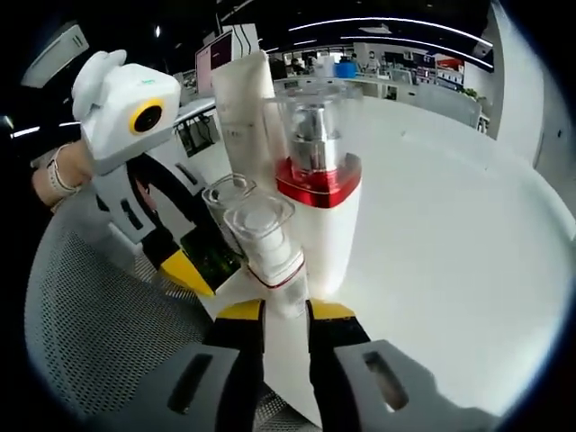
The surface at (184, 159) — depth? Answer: Approx. 14.7 cm.
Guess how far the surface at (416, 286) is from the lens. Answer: Approx. 14.9 cm.
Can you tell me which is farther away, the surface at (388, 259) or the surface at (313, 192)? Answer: The surface at (388, 259).
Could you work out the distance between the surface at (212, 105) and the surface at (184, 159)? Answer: Approx. 45.5 cm.
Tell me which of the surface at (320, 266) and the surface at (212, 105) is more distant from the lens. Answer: The surface at (212, 105).
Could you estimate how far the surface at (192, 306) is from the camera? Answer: Approx. 17.8 cm.
